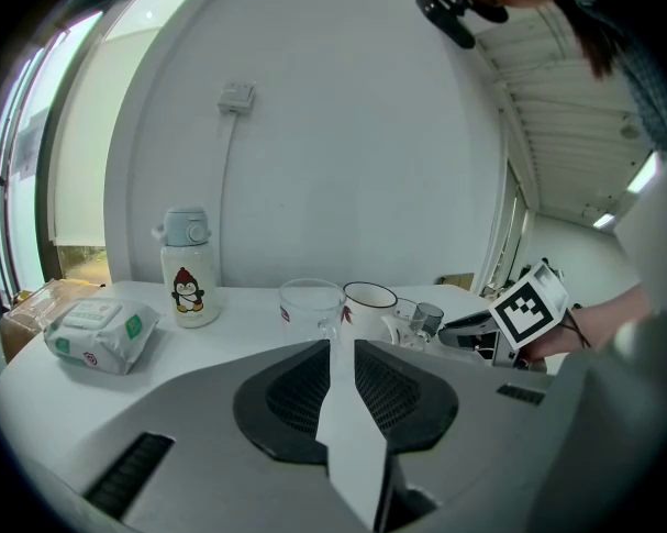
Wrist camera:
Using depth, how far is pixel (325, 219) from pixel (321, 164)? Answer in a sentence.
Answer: Between pixel (325, 219) and pixel (321, 164), the distance is 17 centimeters.
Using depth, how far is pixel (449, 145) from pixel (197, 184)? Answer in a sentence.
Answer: Between pixel (449, 145) and pixel (197, 184), the distance is 108 centimeters.
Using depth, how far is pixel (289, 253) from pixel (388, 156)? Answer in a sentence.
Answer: Between pixel (289, 253) and pixel (388, 156), the distance is 49 centimeters.
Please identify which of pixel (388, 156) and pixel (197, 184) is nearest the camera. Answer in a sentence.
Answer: Out of pixel (388, 156) and pixel (197, 184), closest to the camera is pixel (197, 184).
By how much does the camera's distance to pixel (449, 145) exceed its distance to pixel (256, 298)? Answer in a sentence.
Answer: From the viewpoint, pixel (449, 145) is farther than pixel (256, 298) by approximately 28 centimeters.
